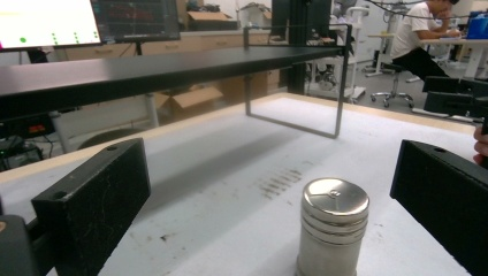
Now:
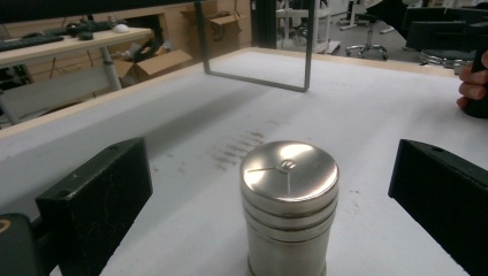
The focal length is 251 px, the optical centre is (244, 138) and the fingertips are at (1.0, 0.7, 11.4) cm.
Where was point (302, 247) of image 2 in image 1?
[342, 249]
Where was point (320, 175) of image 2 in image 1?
[357, 201]
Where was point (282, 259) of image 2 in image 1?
[327, 257]
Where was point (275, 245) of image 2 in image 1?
[323, 246]
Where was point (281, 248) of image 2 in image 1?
[327, 249]
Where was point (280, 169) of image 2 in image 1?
[330, 195]
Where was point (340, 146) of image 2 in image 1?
[367, 187]
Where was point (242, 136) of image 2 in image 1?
[282, 172]
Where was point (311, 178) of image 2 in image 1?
[351, 202]
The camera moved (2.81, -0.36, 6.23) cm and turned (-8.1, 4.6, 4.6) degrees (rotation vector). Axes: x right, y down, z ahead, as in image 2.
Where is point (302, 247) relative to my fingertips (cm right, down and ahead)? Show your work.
Match in image 1: (342, 249)
Lens distortion: small
With the camera's turn undone = (342, 249) rotated by (8.1, -4.6, -4.6) degrees = (322, 200)
Disparity in y = 200 - 247 = -47 px
Pixels from centre = 200 - 138 = 62 px
Depth = (focal length * move down - pixels from centre * move ahead) / disparity = (251 * (-0.36) - 62 * 6.23) / (-47) = (-90.36 - 386.26) / (-47) = -476.62 / (-47) = 10.1 cm
Right of the camera = (x - centre x) * depth / focal length = (302 - 244) * 10.1 / 251 = 2.3 cm
Down from the camera = (y - centre y) * depth / focal length = (247 - 138) * 10.1 / 251 = 4.4 cm
Offset = (right, down, depth) - fingertips = (2.3, 4.4, 10.1) - (1.0, 0.7, 11.4) = (1.3, 3.7, -1.3) cm
Between the fingers? no
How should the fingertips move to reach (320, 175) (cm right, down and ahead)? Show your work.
Match in image 1: (357, 201)
Lens distortion: small
With the camera's turn undone = (357, 201) rotated by (8.1, -4.6, -4.6) degrees = (334, 155)
Disparity in y = 155 - 175 = -20 px
Pixels from centre = 155 - 138 = 17 px
Depth = (focal length * move down - pixels from centre * move ahead) / disparity = (251 * (-0.36) - 17 * 6.23) / (-20) = (-90.36 - 105.91) / (-20) = -196.27 / (-20) = 9.8 cm
Right of the camera = (x - centre x) * depth / focal length = (320 - 244) * 9.8 / 251 = 3.0 cm
Down from the camera = (y - centre y) * depth / focal length = (175 - 138) * 9.8 / 251 = 1.4 cm
Offset = (right, down, depth) - fingertips = (3.0, 1.4, 9.8) - (1.0, 0.7, 11.4) = (2.0, 0.7, -1.6) cm
Between the fingers? maybe
